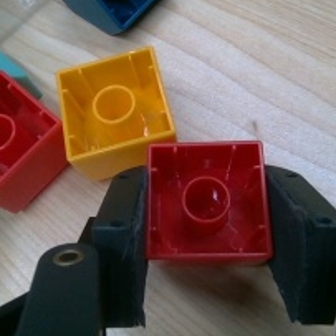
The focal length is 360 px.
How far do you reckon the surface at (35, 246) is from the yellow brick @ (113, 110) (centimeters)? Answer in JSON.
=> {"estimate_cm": 5.1}
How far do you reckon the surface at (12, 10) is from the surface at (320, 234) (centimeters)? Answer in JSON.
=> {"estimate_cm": 15.4}
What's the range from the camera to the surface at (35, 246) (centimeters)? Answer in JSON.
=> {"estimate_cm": 11.8}
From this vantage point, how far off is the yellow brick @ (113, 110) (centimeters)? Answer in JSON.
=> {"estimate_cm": 11.2}
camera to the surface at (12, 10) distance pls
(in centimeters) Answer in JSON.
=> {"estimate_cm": 15.7}
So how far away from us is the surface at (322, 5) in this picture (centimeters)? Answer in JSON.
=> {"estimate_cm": 13.8}
